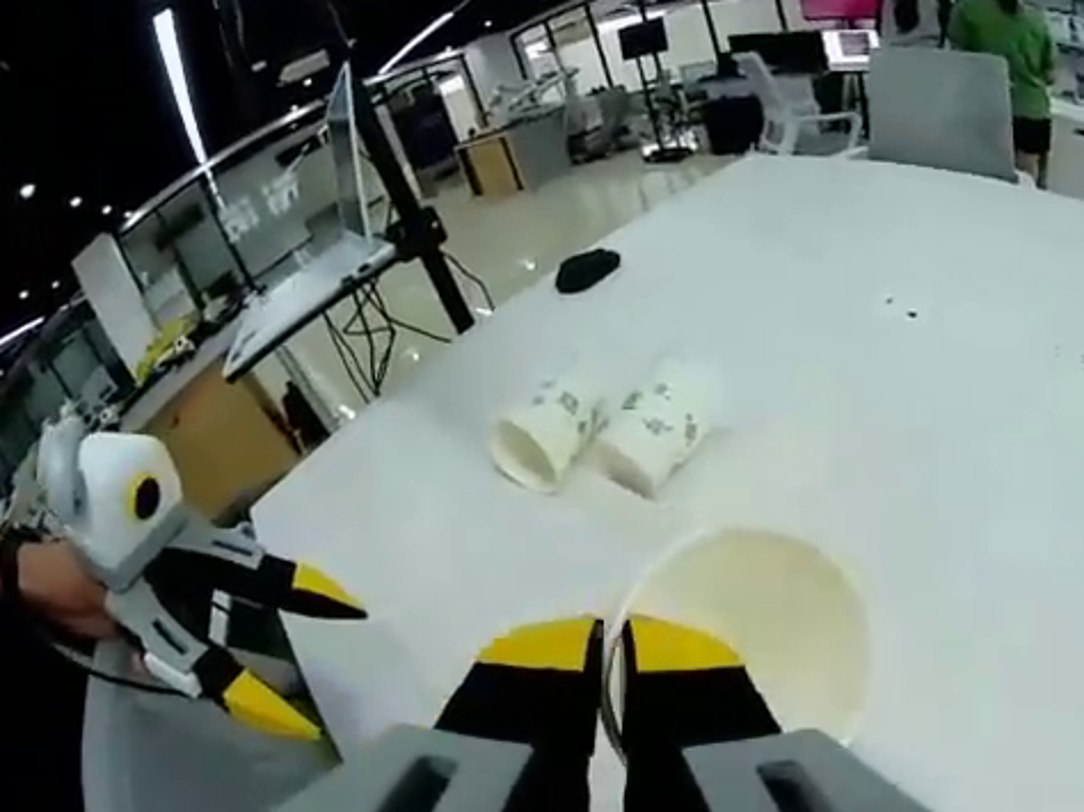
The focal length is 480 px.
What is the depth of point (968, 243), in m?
0.490
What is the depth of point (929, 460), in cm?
28.4
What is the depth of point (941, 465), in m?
0.277
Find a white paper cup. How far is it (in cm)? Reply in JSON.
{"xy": [662, 424], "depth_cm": 31.8}
